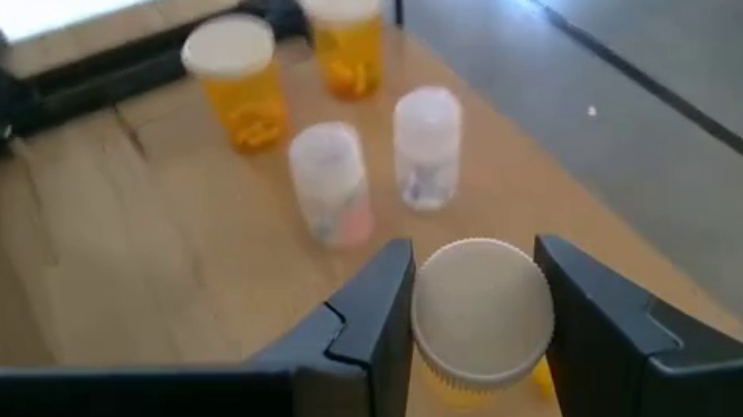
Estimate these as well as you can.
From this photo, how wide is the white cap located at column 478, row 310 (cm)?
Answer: 2.5 cm
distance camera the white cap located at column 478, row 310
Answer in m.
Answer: 0.085 m
